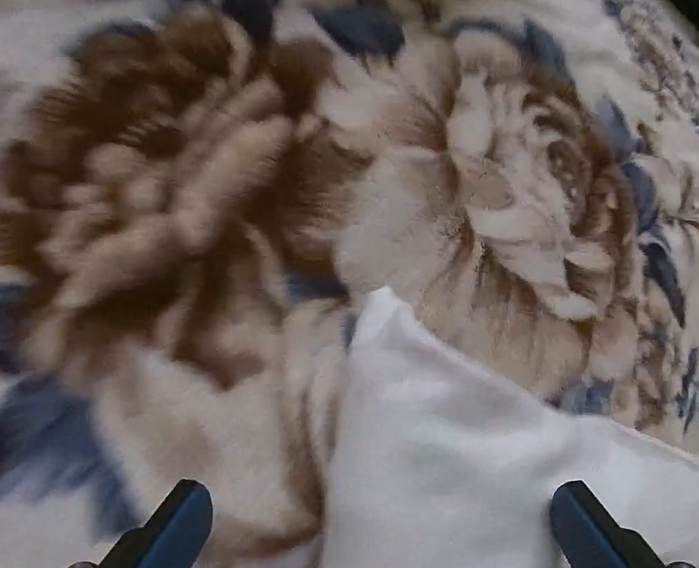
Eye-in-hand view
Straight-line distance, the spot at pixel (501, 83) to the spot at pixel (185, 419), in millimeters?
roughly 210 mm
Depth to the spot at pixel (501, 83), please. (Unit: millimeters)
roughly 195 mm
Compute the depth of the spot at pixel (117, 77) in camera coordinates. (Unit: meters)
roughly 0.133 m
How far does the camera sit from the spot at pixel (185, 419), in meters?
roughly 0.121 m
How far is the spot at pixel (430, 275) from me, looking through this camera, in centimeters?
roughly 15.7 cm
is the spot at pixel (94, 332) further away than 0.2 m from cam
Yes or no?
no
